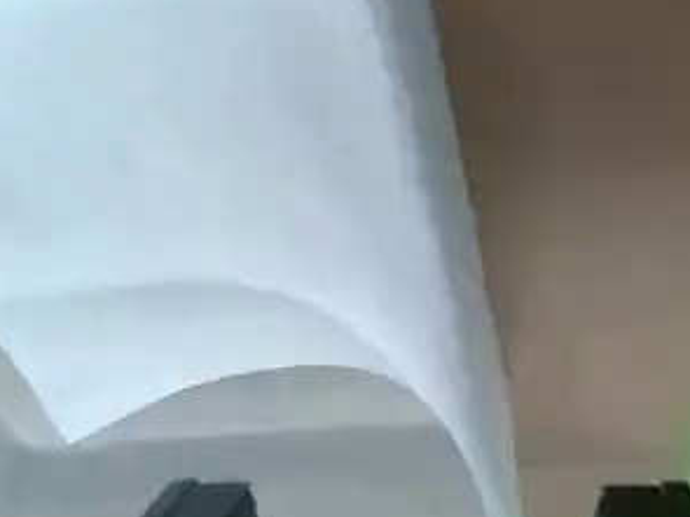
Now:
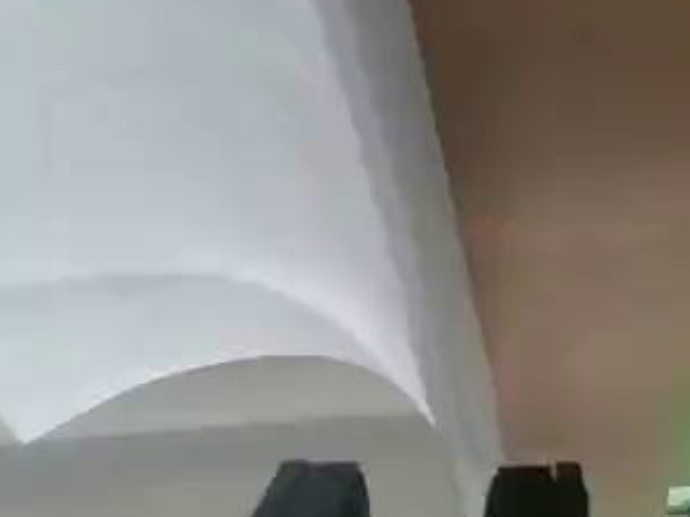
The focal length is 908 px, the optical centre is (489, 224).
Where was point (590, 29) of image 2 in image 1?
[603, 64]
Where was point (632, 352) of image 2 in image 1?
[642, 368]
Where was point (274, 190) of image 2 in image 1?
[313, 207]
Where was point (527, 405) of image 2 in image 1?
[542, 419]
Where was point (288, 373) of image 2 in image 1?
[318, 382]
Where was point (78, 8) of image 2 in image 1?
[146, 39]
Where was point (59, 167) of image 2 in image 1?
[119, 182]
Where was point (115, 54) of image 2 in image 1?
[176, 81]
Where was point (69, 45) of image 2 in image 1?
[135, 72]
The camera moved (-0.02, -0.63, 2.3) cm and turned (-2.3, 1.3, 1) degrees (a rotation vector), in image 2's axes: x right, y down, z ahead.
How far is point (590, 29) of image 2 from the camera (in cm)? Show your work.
In image 1: (603, 64)
Lens distortion: small
With the camera's turn undone = (603, 64) rotated by (2.3, -1.3, -1) degrees = (580, 25)
Parallax in x = 580 − 590 = -10 px
Pixels from centre = 580 − 489 = 91 px
Depth = (focal length × move right − pixels from centre × move ahead) ÷ parallax = (908 × (-0.02) − 91 × 2.3) ÷ (-10) = (-18.16 − 209.3) ÷ (-10) = -227.46 ÷ (-10) = 22.7 cm
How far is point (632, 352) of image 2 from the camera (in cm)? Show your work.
In image 1: (642, 368)
Lens distortion: small
With the camera's turn undone = (642, 368) rotated by (2.3, -1.3, -1) degrees = (622, 328)
Parallax in y = 328 − 352 = -24 px
Pixels from centre = 328 − 224 = 104 px
Depth = (focal length × move down − pixels from centre × move ahead) ÷ parallax = (908 × (-0.63) − 104 × 2.3) ÷ (-24) = (-572.04 − 239.2) ÷ (-24) = -811.24 ÷ (-24) = 33.8 cm
